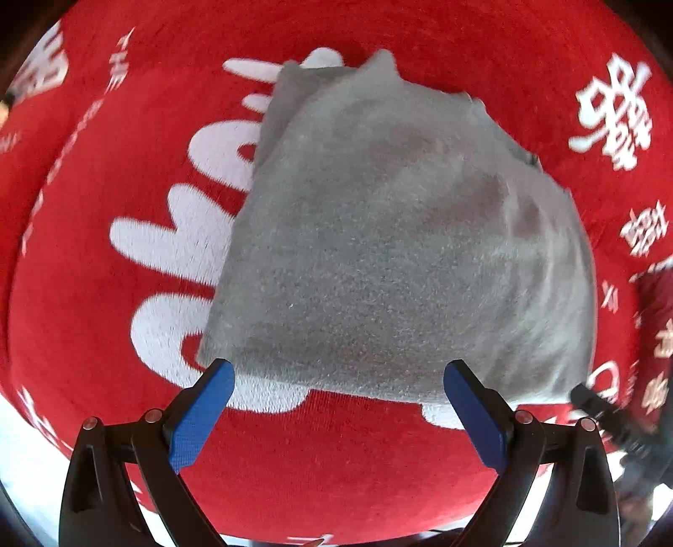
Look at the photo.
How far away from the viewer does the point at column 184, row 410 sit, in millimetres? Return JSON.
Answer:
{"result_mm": 70}
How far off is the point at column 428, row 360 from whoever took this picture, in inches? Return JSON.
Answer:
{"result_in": 6}
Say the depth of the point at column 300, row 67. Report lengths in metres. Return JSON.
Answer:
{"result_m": 0.16}
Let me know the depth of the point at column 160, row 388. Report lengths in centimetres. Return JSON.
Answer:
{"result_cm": 13}
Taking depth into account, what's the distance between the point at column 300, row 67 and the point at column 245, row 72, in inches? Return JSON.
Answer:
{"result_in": 2}
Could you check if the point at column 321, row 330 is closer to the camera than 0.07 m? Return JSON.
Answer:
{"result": false}
